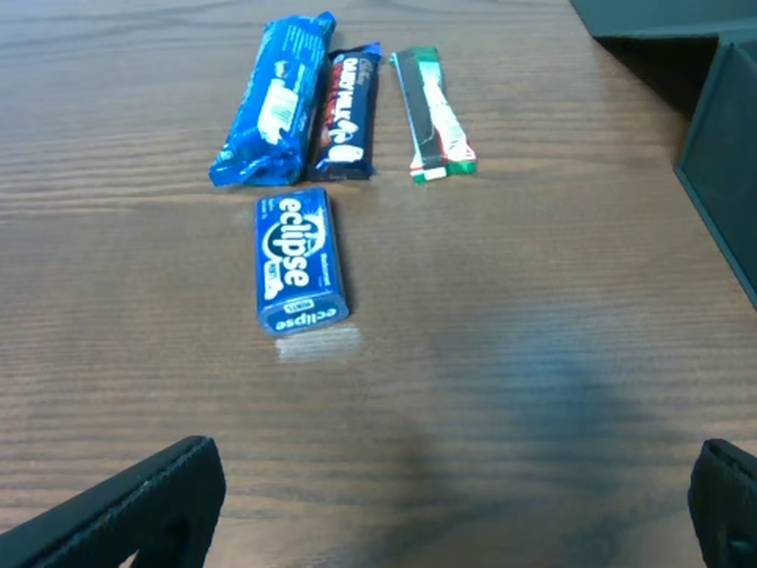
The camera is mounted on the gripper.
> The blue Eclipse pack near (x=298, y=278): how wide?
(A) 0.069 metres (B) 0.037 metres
B
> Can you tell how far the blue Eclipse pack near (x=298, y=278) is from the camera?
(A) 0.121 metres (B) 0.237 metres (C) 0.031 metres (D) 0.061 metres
B
